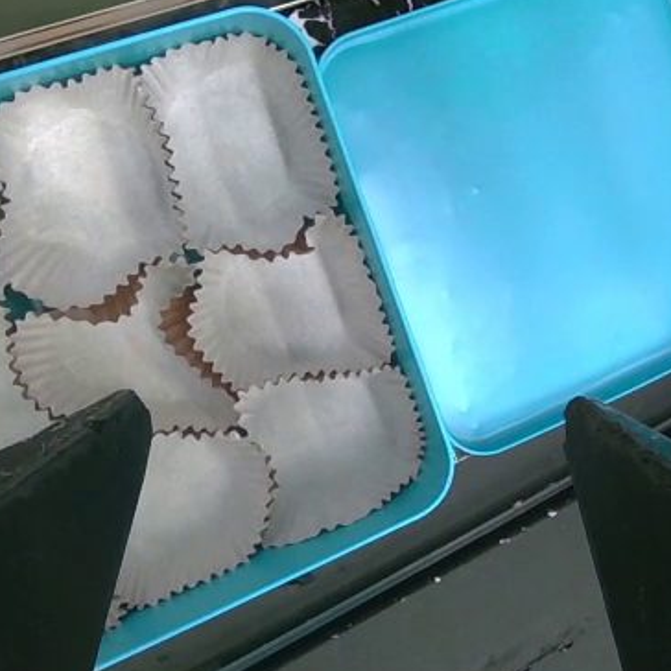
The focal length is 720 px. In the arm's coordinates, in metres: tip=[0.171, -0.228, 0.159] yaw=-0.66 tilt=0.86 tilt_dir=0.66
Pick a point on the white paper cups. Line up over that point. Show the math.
White paper cups: pixel (74, 205)
Spot straight below the gripper: (270, 358)
Offset right in the picture ~ -0.069 m
Offset up in the picture ~ 0.054 m
Picture right, in the arm's axes = (cos(yaw), sin(yaw)) = (cos(-0.66), sin(-0.66)) = (0.790, -0.613)
Picture up, in the arm's axes = (-sin(yaw), cos(yaw)) = (0.613, 0.790)
Move = offset right * picture right + offset up * picture up = -0.069 * (0.790, -0.613) + 0.054 * (0.613, 0.790) = (-0.021, 0.085) m
New position = tip + move = (0.171, -0.228) + (-0.021, 0.085) = (0.150, -0.143) m
Length of the move = sqrt((-0.021)**2 + 0.085**2) = 0.088 m
Lined up already (within 0.02 m)? 0.088 >= 0.02, so no
